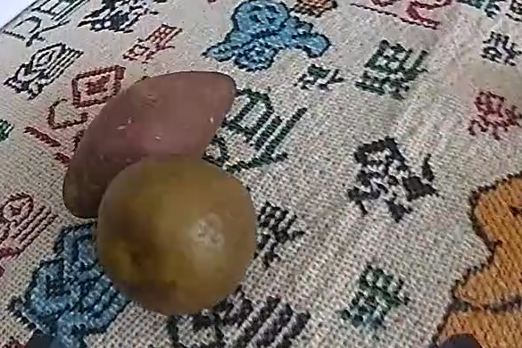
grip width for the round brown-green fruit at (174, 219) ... 47 millimetres
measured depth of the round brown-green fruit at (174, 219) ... 147 millimetres
